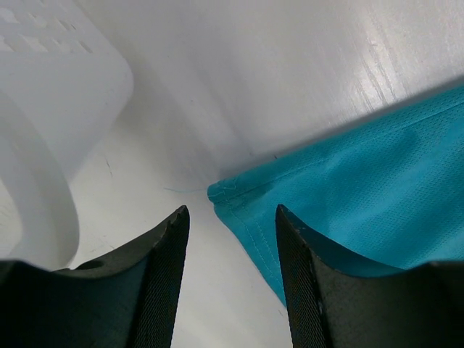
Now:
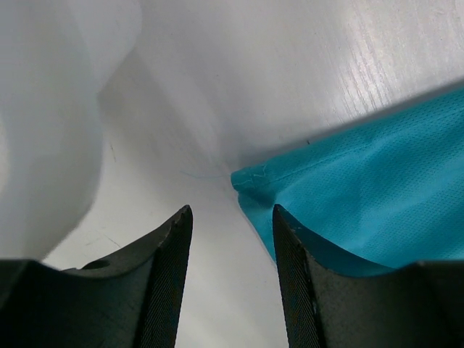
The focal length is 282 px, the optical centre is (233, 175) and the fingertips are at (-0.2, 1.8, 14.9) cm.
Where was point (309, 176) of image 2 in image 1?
[277, 188]
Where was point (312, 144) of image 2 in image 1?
[278, 159]
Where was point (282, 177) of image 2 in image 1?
[250, 190]
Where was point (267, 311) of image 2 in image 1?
[256, 315]
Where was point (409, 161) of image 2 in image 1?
[365, 173]
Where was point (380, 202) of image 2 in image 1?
[345, 211]
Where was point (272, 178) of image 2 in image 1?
[241, 190]
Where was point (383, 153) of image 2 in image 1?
[343, 166]
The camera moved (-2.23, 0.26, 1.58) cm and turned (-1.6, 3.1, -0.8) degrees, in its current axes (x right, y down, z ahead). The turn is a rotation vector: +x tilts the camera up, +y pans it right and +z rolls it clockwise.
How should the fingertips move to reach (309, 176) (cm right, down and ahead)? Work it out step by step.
Same point in image 1: (277, 188)
Lens distortion: small
Without the rotation = (277, 188) rotated by (1.6, -3.1, 0.8) degrees = (261, 181)
Shift in x = 261 − 309 = -48 px
Pixels from centre = 261 − 233 = 28 px
Depth = (focal length × move right − pixels from centre × move ahead) ÷ shift = (282 × (-2.23) − 28 × 1.58) ÷ (-48) = (-628.86 − 44.24) ÷ (-48) = -673.1 ÷ (-48) = 14.0 cm
Right of the camera = (x − centre x) × depth ÷ focal length = (309 − 233) × 14.0 ÷ 282 = 3.8 cm
Down from the camera = (y − centre y) × depth ÷ focal length = (176 − 175) × 14.0 ÷ 282 = 0.0 cm
From the fingertips = (right, down, depth) − fingertips = (3.8, 0.0, 14.0) − (-0.2, 1.8, 14.9) = (4.0, -1.8, -0.9) cm
Would the fingertips close on that exact spot? maybe
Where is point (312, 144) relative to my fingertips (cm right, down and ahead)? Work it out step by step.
Same point in image 1: (278, 159)
Lens distortion: small
Without the rotation = (278, 159) rotated by (1.6, -3.1, 0.8) degrees = (263, 152)
Shift in x = 263 − 312 = -49 px
Pixels from centre = 263 − 233 = 30 px
Depth = (focal length × move right − pixels from centre × move ahead) ÷ shift = (282 × (-2.23) − 30 × 1.58) ÷ (-49) = (-628.86 − 47.4) ÷ (-49) = -676.26 ÷ (-49) = 13.8 cm
Right of the camera = (x − centre x) × depth ÷ focal length = (312 − 233) × 13.8 ÷ 282 = 3.9 cm
Down from the camera = (y − centre y) × depth ÷ focal length = (144 − 175) × 13.8 ÷ 282 = -1.5 cm
From the fingertips = (right, down, depth) − fingertips = (3.9, -1.5, 13.8) − (-0.2, 1.8, 14.9) = (4.1, -3.3, -1.1) cm
Would the fingertips close on that exact spot? no
